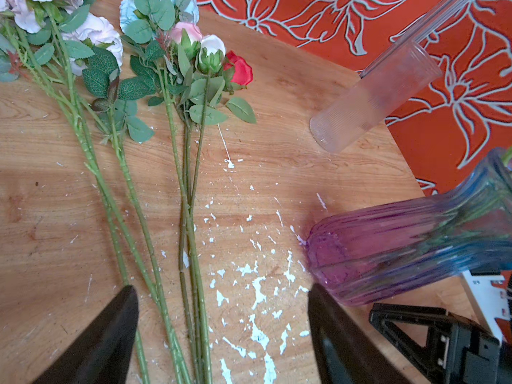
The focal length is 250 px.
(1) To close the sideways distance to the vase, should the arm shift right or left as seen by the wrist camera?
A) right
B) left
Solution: A
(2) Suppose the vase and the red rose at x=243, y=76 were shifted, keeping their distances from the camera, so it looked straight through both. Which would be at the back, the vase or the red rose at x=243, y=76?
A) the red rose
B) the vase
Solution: A
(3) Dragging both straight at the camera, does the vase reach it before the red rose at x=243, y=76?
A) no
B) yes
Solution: B
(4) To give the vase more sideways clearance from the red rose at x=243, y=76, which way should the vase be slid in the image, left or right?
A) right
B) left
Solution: A
